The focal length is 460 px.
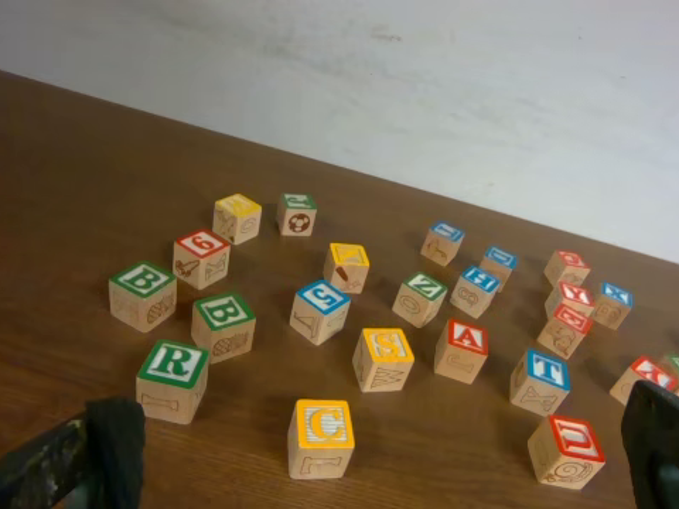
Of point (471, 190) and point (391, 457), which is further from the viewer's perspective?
point (471, 190)

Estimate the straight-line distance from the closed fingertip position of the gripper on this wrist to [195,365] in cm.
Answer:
18.6

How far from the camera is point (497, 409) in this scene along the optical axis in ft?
1.050

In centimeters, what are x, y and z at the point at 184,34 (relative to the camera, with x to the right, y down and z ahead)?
(-18.3, -26.1, 55.6)

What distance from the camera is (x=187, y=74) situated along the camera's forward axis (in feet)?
1.902

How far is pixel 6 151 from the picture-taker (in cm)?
45.7

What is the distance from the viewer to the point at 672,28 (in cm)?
47.0

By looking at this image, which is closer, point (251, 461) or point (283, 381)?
point (251, 461)

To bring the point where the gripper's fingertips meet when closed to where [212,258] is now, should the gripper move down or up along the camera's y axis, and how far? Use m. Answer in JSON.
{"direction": "up", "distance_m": 0.031}

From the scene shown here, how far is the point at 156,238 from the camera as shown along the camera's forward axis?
399 mm

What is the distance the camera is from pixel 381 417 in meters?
0.294

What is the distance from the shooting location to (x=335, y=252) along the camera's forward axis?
385mm

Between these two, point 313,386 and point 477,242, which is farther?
point 477,242

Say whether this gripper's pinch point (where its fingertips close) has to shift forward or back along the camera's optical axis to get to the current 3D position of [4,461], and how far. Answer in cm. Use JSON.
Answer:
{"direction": "back", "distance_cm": 2.8}

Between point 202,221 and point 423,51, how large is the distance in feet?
1.031

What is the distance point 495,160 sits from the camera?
576 mm

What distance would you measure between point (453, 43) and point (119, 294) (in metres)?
0.433

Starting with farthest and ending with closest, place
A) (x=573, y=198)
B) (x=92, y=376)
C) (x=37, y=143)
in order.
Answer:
(x=573, y=198) → (x=37, y=143) → (x=92, y=376)

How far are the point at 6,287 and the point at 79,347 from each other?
0.248ft

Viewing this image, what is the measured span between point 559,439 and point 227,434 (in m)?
0.198

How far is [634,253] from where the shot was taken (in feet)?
1.972

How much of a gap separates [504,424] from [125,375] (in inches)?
9.75

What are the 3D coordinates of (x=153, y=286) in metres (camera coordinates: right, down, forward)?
(-0.120, 0.021, 0.305)

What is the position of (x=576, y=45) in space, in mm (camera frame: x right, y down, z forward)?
(265, -233, 494)

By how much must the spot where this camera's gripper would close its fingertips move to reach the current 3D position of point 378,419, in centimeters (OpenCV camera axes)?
(2.0, 7.2, 19.8)

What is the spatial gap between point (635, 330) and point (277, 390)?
375mm

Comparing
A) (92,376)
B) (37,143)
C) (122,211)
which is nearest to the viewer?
(92,376)
